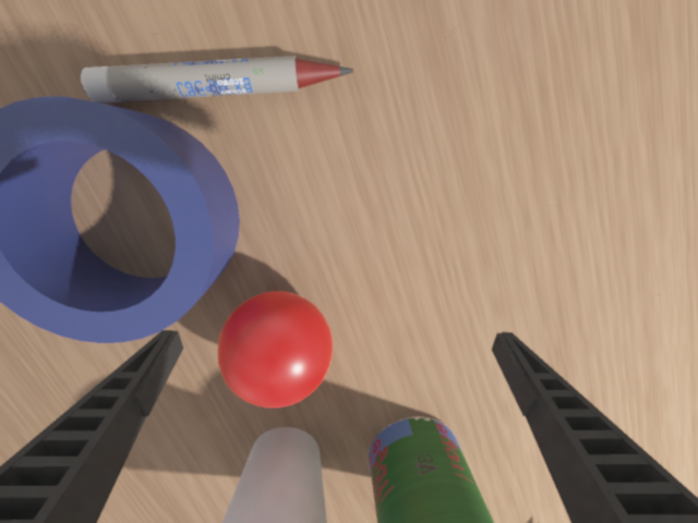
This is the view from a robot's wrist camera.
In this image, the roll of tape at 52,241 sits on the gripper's left.
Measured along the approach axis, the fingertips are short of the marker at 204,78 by 116 mm.
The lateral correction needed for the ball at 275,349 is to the left.
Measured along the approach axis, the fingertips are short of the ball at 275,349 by 43 mm.
